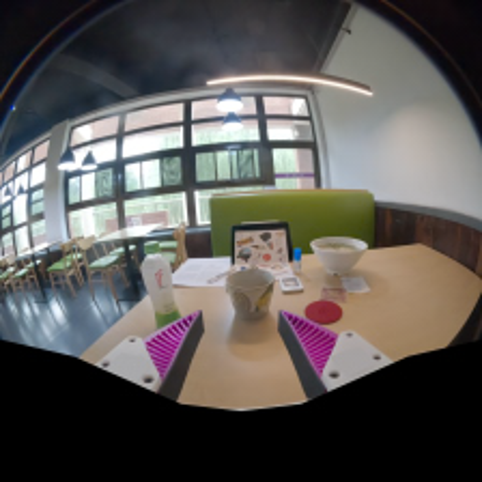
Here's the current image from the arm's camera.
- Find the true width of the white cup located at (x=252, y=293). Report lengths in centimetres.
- 8.9cm
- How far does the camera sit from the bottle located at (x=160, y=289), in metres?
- 0.322m
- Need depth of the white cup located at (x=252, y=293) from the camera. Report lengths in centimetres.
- 36.0cm
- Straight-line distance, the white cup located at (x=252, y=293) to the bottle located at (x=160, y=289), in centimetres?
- 17.9cm
